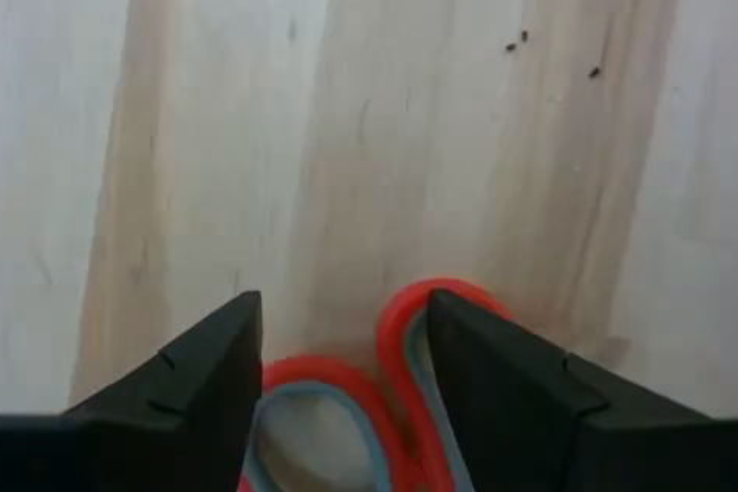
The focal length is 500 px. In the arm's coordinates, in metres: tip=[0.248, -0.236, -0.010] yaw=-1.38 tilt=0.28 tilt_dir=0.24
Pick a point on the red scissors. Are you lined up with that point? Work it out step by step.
Red scissors: pixel (399, 387)
Spot straight below the gripper: (347, 300)
Error right in the picture: about 0.012 m
Error up in the picture: about -0.019 m
Picture right, in the arm's axes = (cos(yaw), sin(yaw)) = (cos(-1.38), sin(-1.38)) = (0.190, -0.982)
Picture up, in the arm's axes = (-sin(yaw), cos(yaw)) = (0.982, 0.190)
Move = error right * picture right + error up * picture up = 0.012 * (0.190, -0.982) + (-0.019) * (0.982, 0.190) = (-0.016, -0.015) m
New position = tip + move = (0.248, -0.236) + (-0.016, -0.015) = (0.232, -0.251) m
Length of the move = sqrt((-0.016)^2 + (-0.015)^2) = 0.022 m
Lined up (within 0.02 m)? 0.022 >= 0.02, so no
